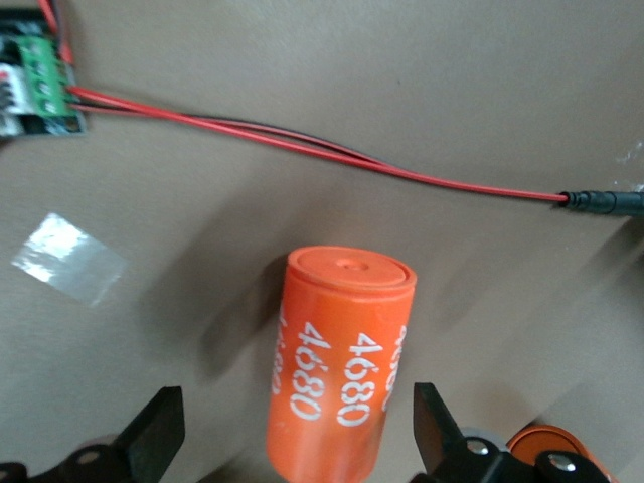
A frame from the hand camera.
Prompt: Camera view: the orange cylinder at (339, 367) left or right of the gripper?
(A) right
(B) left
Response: A

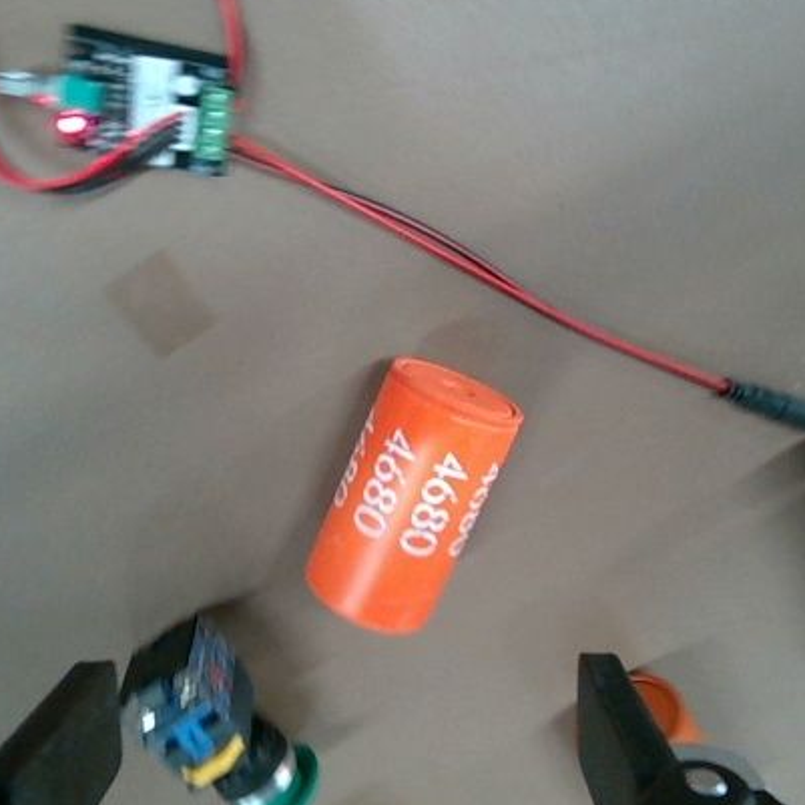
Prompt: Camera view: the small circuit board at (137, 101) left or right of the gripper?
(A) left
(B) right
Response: A

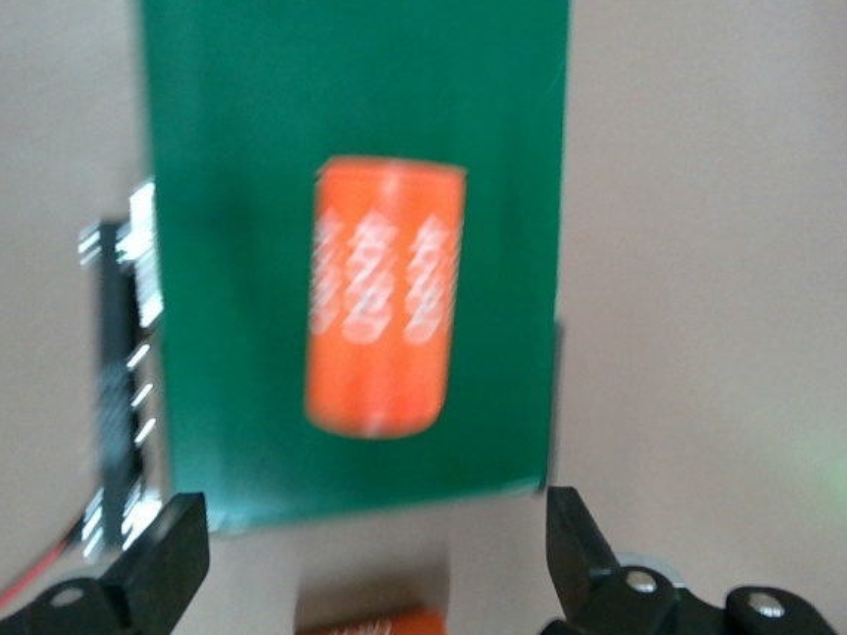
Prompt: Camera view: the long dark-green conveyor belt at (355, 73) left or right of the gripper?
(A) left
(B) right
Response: A

